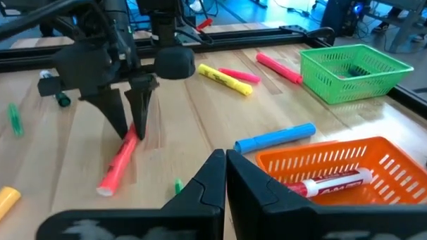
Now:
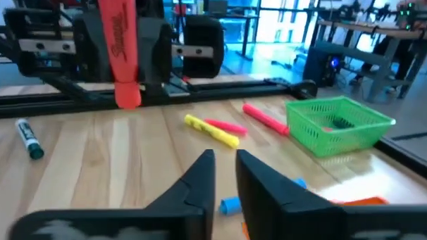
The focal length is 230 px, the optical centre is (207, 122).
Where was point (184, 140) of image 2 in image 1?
[199, 88]
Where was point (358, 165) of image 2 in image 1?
[369, 112]
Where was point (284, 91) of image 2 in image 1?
[300, 39]
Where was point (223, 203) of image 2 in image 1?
[237, 143]
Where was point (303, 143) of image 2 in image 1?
[315, 91]
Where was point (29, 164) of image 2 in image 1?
[59, 111]
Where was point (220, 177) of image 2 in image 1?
[234, 122]
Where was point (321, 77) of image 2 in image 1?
[341, 26]
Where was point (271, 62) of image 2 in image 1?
[287, 10]
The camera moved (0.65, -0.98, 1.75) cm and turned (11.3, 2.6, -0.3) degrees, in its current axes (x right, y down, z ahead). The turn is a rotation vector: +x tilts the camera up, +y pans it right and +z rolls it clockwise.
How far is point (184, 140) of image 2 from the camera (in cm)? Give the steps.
In image 1: (199, 88)
Lens distortion: small
Without the rotation = (199, 88) rotated by (-11.3, -2.6, 0.3) degrees = (189, 134)
Disparity in y = 134 - 140 = -6 px, too small to triangulate
Depth by eye: about 40.4 cm
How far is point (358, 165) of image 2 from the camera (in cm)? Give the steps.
In image 1: (369, 112)
Lens distortion: small
Without the rotation = (369, 112) rotated by (-11.3, -2.6, 0.3) degrees = (355, 158)
Disparity in y = 158 - 165 = -7 px, too small to triangulate
Depth by eye: about 36.6 cm
